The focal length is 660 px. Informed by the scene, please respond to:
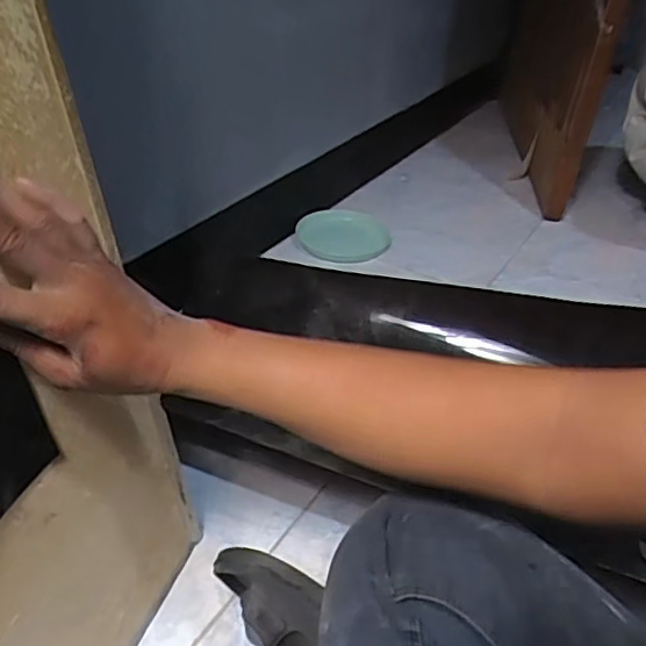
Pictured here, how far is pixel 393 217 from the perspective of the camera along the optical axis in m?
1.42

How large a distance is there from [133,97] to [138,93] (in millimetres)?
27

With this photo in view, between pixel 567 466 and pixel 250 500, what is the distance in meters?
0.47

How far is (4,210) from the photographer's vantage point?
0.38m

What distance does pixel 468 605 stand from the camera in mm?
416

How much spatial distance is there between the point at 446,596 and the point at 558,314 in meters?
0.57

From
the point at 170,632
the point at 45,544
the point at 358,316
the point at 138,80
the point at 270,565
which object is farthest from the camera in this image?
the point at 138,80

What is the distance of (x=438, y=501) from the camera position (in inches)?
18.58

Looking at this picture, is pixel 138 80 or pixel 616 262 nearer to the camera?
pixel 138 80

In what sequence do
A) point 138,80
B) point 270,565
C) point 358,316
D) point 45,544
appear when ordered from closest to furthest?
1. point 45,544
2. point 270,565
3. point 358,316
4. point 138,80

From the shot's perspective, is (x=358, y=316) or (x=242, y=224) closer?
(x=358, y=316)

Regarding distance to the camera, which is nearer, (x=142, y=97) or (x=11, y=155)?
(x=11, y=155)

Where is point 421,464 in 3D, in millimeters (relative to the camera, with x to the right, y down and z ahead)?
(63, 91, 422)

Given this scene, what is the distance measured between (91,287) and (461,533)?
0.29 m

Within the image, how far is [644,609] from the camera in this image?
68.6 centimetres

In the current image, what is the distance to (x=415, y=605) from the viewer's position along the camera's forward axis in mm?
420

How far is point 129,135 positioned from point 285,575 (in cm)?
114.2

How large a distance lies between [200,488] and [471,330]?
0.42m

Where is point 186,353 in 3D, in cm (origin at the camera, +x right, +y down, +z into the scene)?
(-9.0, 2.0, 43.2)

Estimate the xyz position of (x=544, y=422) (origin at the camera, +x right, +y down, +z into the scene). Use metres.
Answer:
(0.135, 0.061, 0.401)

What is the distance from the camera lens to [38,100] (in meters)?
0.43

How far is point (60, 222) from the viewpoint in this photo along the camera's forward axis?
410mm

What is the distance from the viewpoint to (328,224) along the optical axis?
4.328 ft
